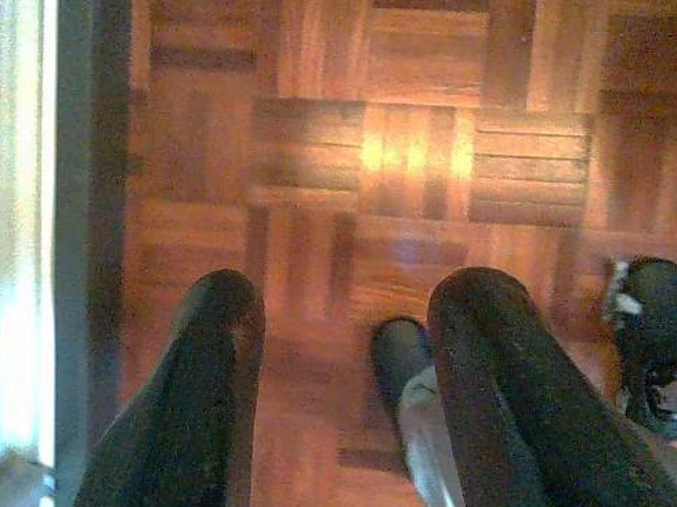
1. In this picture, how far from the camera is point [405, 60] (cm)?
62.5 centimeters
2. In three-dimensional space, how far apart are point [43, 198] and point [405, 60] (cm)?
41.5 centimeters
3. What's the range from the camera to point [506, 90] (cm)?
62.4 centimeters
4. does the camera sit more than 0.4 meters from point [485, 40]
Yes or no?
Yes
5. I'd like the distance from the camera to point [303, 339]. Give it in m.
0.646 meters
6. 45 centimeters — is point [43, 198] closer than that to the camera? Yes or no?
No
